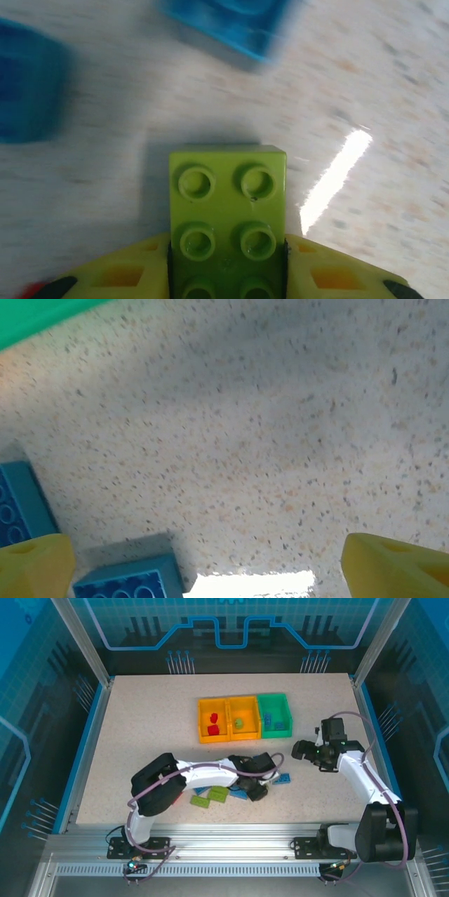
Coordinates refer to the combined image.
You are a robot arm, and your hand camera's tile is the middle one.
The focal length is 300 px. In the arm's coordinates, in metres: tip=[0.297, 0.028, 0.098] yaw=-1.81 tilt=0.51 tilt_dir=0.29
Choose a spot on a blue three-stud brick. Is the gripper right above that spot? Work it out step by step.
Blue three-stud brick: at (129, 596)
Where the gripper would land: (247, 490)
Gap right in the image: about -0.068 m
Gap up in the image: about -0.063 m
Image right, in the arm's axes = (cos(yaw), sin(yaw)) = (cos(-1.81), sin(-1.81)) = (-0.237, -0.972)
Image up, in the arm's axes = (-sin(yaw), cos(yaw)) = (0.972, -0.237)
Move = gap right * image right + gap up * image up = -0.068 * (-0.237, -0.972) + (-0.063) * (0.972, -0.237) = (-0.045, 0.081) m
New position = tip + move = (0.297, 0.028) + (-0.045, 0.081) = (0.252, 0.109) m
Length of the move = sqrt((-0.045)^2 + 0.081^2) = 0.093 m
Lined up (within 0.02 m)? 0.093 >= 0.02, so no
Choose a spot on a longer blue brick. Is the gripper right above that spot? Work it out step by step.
Longer blue brick: at (15, 499)
Where the gripper would land: (247, 490)
Gap right in the image: about -0.151 m
Gap up in the image: about -0.008 m
Image right, in the arm's axes = (cos(yaw), sin(yaw)) = (cos(-1.81), sin(-1.81)) = (-0.237, -0.972)
Image up, in the arm's axes = (-sin(yaw), cos(yaw)) = (0.972, -0.237)
Move = gap right * image right + gap up * image up = -0.151 * (-0.237, -0.972) + (-0.008) * (0.972, -0.237) = (0.028, 0.149) m
New position = tip + move = (0.297, 0.028) + (0.028, 0.149) = (0.325, 0.177) m
Length of the move = sqrt(0.028^2 + 0.149^2) = 0.152 m
Lined up (within 0.02 m)? 0.152 >= 0.02, so no
